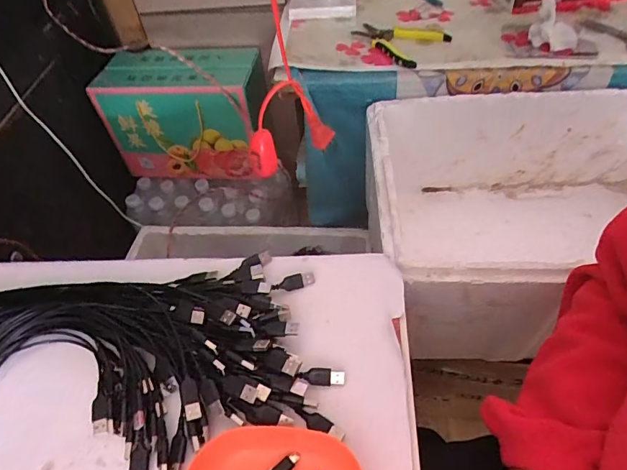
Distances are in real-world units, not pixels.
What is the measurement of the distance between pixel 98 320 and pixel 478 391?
1.909ft

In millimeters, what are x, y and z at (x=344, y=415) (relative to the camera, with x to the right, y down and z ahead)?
(26, 155, 377)

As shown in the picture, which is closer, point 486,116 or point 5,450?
point 5,450

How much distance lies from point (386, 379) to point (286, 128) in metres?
0.73

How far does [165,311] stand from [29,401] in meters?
0.15

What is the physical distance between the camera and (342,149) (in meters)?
0.81

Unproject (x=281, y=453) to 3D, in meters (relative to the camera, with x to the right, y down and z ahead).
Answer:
(-0.025, 0.175, 0.352)

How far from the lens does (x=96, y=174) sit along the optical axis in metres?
0.95

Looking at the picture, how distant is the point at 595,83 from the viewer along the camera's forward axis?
26.38 inches

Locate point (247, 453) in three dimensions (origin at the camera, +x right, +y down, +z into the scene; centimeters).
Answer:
(-5.2, 17.4, 35.0)

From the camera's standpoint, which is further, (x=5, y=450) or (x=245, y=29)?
(x=245, y=29)

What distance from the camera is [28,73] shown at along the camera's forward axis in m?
0.74

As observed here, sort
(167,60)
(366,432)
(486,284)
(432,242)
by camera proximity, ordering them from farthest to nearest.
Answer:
(167,60) → (432,242) → (486,284) → (366,432)

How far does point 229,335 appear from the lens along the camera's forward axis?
0.40 metres

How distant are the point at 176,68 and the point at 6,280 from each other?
1.727 ft

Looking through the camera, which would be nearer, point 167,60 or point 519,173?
point 519,173

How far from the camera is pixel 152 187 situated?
1.03 meters

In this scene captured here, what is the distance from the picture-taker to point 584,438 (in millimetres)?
305

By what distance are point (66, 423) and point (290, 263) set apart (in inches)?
10.22

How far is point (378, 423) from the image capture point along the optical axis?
1.223ft

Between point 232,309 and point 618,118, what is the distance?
669 mm

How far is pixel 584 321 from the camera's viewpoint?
378 millimetres

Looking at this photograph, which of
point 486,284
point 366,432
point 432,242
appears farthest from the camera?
point 432,242
